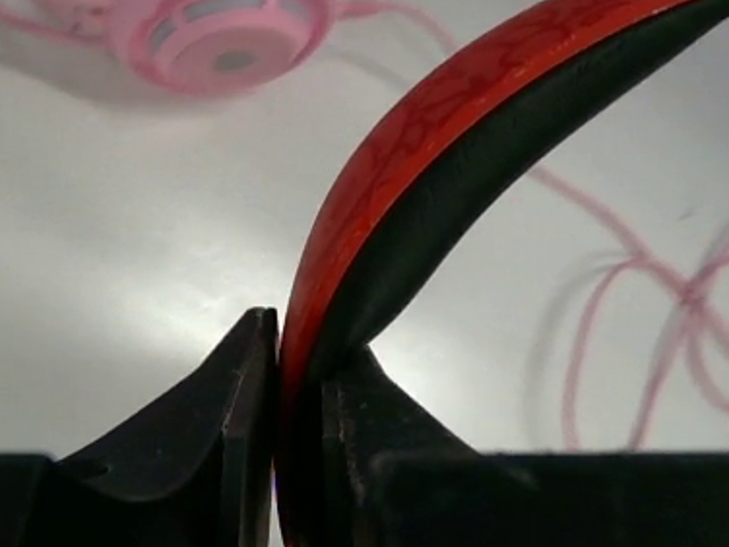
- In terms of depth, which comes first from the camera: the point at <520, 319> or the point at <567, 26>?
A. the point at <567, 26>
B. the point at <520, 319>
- A. the point at <567, 26>
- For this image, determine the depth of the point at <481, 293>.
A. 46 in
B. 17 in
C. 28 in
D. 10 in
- B. 17 in
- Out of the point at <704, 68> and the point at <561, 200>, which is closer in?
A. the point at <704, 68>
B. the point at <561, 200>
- B. the point at <561, 200>
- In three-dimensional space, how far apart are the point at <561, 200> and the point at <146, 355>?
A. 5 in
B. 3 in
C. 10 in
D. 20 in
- C. 10 in
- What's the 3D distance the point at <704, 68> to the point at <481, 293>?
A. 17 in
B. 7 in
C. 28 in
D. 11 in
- D. 11 in
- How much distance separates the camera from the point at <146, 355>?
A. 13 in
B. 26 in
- A. 13 in
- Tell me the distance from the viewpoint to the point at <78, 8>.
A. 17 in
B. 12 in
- B. 12 in
